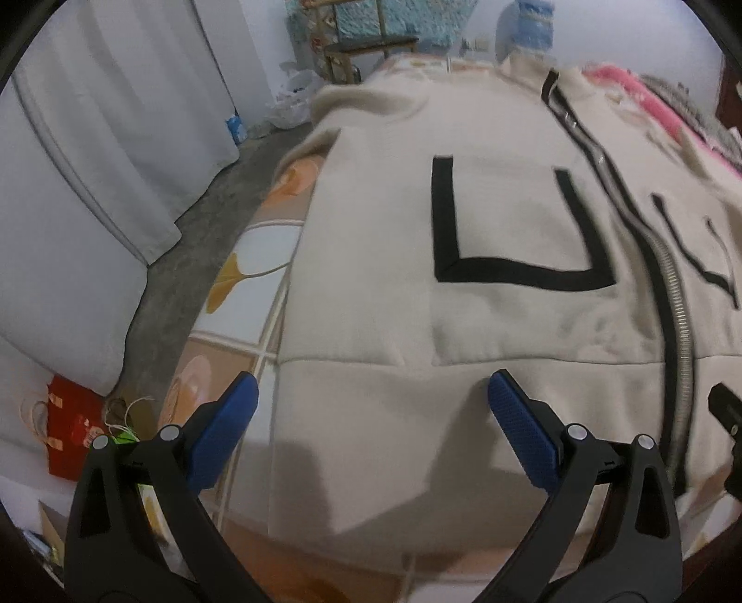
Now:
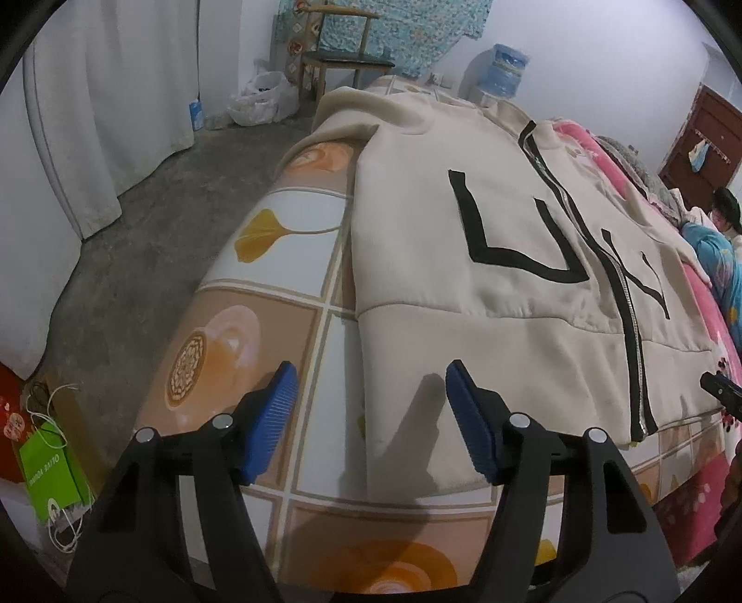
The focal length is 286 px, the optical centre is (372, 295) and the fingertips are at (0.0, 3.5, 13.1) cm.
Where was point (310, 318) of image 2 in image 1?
[248, 365]
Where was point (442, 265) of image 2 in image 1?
[385, 297]
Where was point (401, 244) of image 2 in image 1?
[338, 277]
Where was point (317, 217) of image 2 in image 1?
[271, 254]
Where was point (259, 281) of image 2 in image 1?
[215, 332]
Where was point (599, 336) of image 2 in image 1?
[620, 370]
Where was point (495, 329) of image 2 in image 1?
[437, 382]
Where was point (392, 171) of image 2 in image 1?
[356, 180]
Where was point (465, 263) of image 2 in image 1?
[426, 285]
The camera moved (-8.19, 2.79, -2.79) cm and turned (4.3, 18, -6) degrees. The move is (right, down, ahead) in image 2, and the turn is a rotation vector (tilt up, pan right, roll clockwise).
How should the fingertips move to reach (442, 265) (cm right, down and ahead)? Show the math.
In image 1: (385, 297)
Lens distortion: small
With the camera's turn undone = (385, 297) rotated by (-4.3, -18, 6) degrees = (292, 316)
Parallax in x = 292 − 442 = -150 px
Pixels from centre = 292 − 372 = -80 px
Depth = (focal length × move right − pixels from centre × move ahead) ÷ parallax = (286 × (-8.19) − (-80) × (-2.79)) ÷ (-150) = (-2342.34 − 223.2) ÷ (-150) = -2565.54 ÷ (-150) = 17.1 cm
Right of the camera ≈ 4.3 cm
Down from the camera ≈ -1.9 cm
From the fingertips = (right, down, depth) − fingertips = (4.3, -1.9, 17.1) − (0.0, 3.5, 13.1) = (4.3, -5.4, 4.0) cm
Between the fingers? no
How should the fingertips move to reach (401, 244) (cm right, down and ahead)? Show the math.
In image 1: (338, 277)
Lens distortion: small
With the camera's turn undone = (338, 277) rotated by (-4.3, -18, 6) degrees = (242, 289)
Parallax in x = 242 − 401 = -159 px
Pixels from centre = 242 − 372 = -130 px
Depth = (focal length × move right − pixels from centre × move ahead) ÷ parallax = (286 × (-8.19) − (-130) × (-2.79)) ÷ (-159) = (-2342.34 − 362.7) ÷ (-159) = -2705.04 ÷ (-159) = 17.0 cm
Right of the camera = (x − centre x) × depth ÷ focal length = (401 − 372) × 17.0 ÷ 286 = 1.7 cm
Down from the camera = (y − centre y) × depth ÷ focal length = (244 − 295) × 17.0 ÷ 286 = -3.0 cm
From the fingertips = (right, down, depth) − fingertips = (1.7, -3.0, 17.0) − (0.0, 3.5, 13.1) = (1.7, -6.5, 3.9) cm
Between the fingers? no
